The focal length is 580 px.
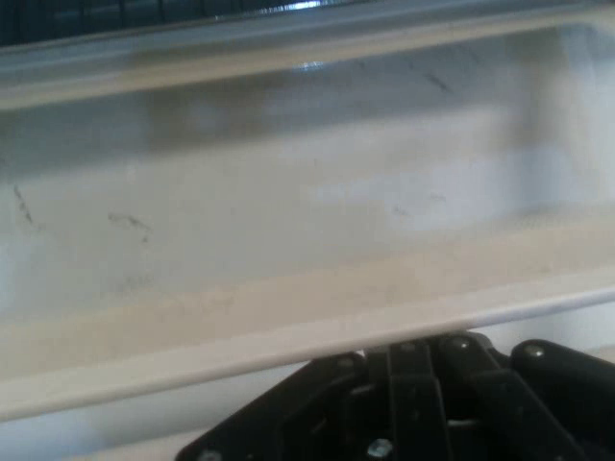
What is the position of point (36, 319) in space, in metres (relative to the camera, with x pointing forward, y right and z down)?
(0.338, -0.157, 0.052)

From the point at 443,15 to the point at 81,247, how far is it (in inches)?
10.80

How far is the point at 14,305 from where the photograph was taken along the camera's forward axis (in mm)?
340

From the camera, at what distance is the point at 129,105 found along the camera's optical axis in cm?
37.4

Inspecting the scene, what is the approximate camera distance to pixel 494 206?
0.375 meters

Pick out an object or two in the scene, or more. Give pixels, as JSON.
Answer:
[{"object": "glass pane", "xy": [289, 211]}]

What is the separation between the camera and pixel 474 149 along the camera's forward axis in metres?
0.384

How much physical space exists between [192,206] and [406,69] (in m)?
0.169

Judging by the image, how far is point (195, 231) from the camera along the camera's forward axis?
0.361 metres

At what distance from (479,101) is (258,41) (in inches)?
5.95

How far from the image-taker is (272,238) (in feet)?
1.191

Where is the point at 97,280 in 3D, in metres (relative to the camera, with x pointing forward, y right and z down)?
(0.348, -0.125, 0.030)

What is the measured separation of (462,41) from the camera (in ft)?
1.298

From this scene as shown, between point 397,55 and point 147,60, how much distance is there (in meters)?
0.163

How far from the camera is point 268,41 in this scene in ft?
1.226
